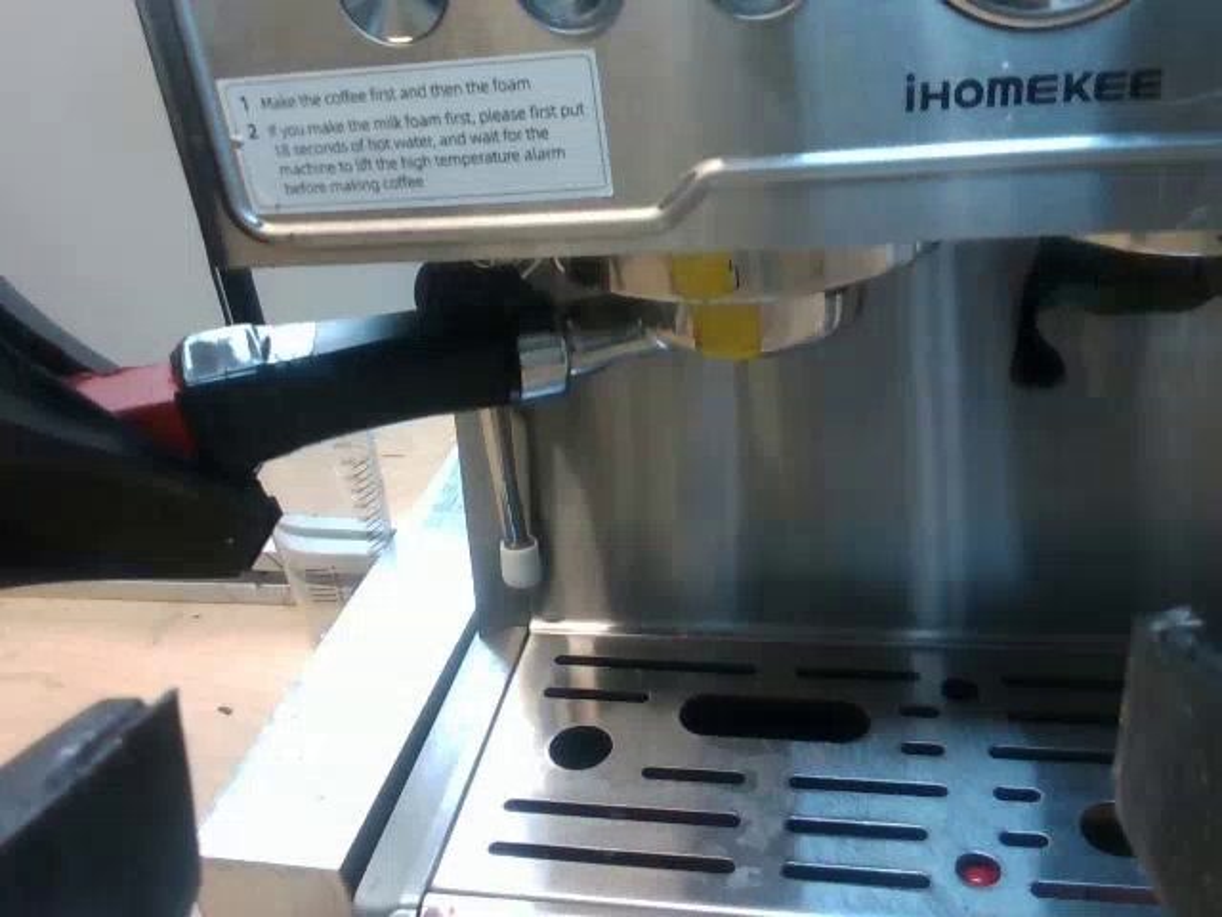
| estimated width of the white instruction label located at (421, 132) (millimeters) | 25 |
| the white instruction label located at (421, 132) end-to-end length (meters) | 0.073 |
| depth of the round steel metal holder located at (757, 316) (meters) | 0.262 |
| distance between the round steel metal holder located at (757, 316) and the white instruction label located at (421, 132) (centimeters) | 8.8 |
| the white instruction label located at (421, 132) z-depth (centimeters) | 20.9 |
